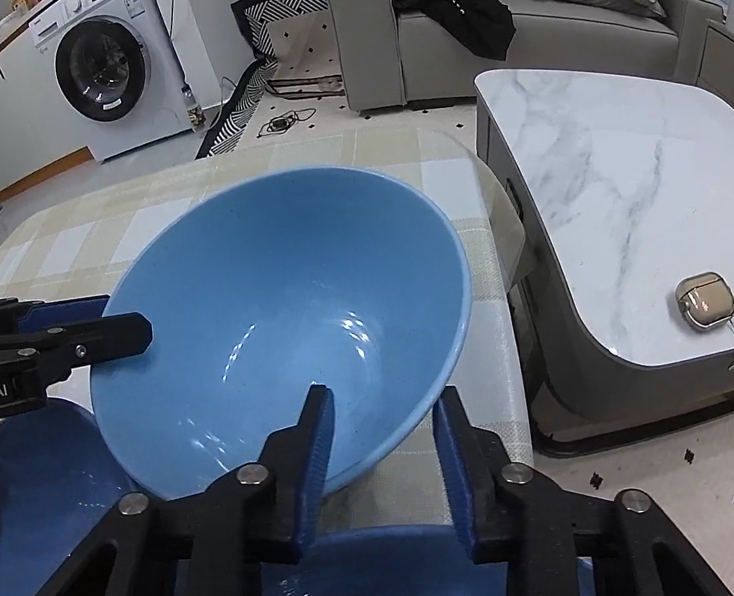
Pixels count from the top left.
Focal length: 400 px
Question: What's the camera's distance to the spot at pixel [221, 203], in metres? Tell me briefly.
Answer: In camera coordinates, the spot at pixel [221, 203] has a depth of 0.213 m.

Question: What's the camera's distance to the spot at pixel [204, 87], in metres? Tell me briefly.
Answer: In camera coordinates, the spot at pixel [204, 87] has a depth of 1.525 m.

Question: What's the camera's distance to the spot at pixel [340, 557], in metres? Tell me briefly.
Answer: In camera coordinates, the spot at pixel [340, 557] has a depth of 0.109 m.

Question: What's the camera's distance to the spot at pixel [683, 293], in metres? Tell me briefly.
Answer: In camera coordinates, the spot at pixel [683, 293] has a depth of 0.314 m.

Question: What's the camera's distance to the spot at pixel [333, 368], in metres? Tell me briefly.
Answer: In camera coordinates, the spot at pixel [333, 368] has a depth of 0.208 m.

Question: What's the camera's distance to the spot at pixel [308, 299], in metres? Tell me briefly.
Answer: In camera coordinates, the spot at pixel [308, 299] has a depth of 0.229 m.

